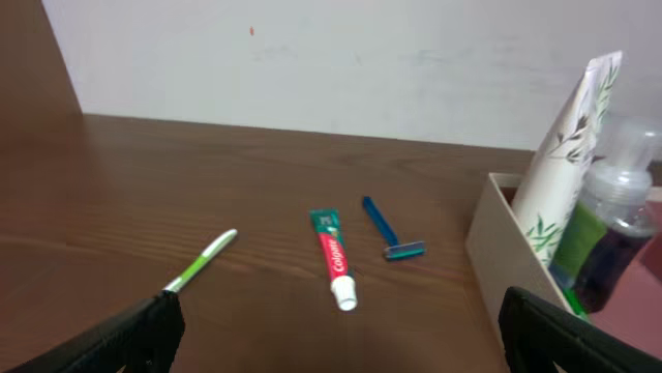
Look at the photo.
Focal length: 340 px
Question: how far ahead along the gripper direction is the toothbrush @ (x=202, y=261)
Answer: ~18.8 cm

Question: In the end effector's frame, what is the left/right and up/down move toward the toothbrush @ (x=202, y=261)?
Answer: 12.7 cm to the left, 13.4 cm down

